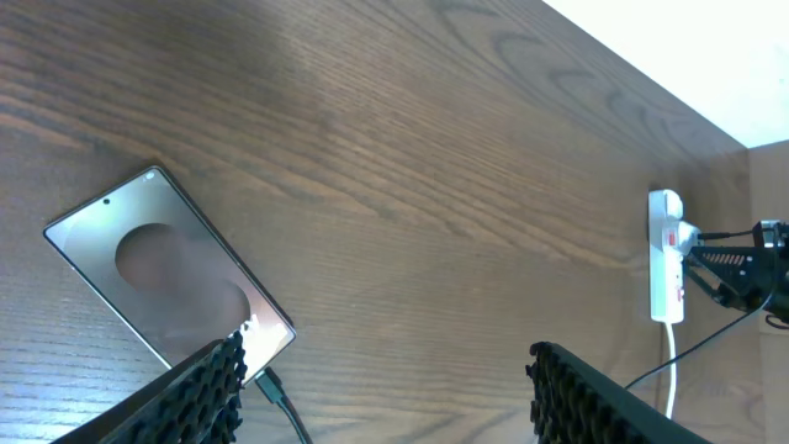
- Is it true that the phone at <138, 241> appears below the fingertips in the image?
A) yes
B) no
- B)
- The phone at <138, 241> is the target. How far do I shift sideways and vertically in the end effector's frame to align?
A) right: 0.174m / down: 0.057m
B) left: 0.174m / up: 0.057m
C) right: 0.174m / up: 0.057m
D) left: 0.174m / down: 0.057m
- D)
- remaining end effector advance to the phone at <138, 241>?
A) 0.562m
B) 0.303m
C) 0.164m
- C)
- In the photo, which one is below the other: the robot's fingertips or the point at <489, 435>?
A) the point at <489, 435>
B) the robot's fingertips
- A)
